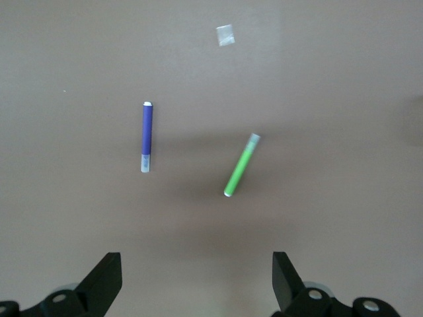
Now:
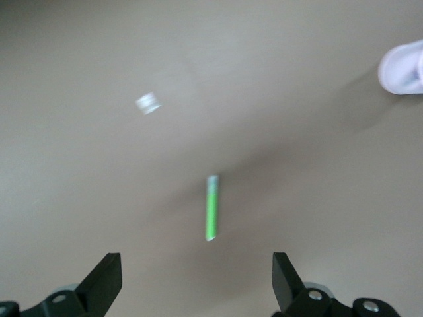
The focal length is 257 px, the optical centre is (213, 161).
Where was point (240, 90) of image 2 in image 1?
[319, 58]
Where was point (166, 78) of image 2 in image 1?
[253, 16]
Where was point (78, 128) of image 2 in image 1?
[140, 30]
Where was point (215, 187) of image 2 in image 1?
[253, 146]
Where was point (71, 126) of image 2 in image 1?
[133, 25]
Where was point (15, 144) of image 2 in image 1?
[65, 20]
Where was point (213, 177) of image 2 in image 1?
[256, 136]
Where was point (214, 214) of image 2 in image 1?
[240, 173]
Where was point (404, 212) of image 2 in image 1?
[410, 235]
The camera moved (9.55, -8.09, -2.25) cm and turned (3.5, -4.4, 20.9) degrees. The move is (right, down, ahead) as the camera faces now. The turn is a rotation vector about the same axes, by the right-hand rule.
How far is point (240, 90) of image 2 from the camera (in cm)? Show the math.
Match in image 1: (319, 58)
Lens distortion: small
Without the rotation = (319, 58) rotated by (-3.5, 4.4, -20.9) degrees = (298, 39)
Parallax in x = 298 − 240 = 58 px
Pixels from centre = 298 − 213 = 85 px
Depth = (focal length × move right − pixels from centre × move ahead) / parallax = (257 × 9.55 − 85 × (-2.25)) / 58 = (2454.35 − (-191.25)) / 58 = 2645.6 / 58 = 45.6 cm
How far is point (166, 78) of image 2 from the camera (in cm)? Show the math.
Match in image 1: (253, 16)
Lens distortion: small
Without the rotation = (253, 16) rotated by (-3.5, 4.4, -20.9) degrees = (221, 27)
Parallax in x = 221 − 166 = 55 px
Pixels from centre = 221 − 213 = 8 px
Depth = (focal length × move right − pixels from centre × move ahead) / parallax = (257 × 9.55 − 8 × (-2.25)) / 55 = (2454.35 − (-18)) / 55 = 2472.35 / 55 = 45.0 cm
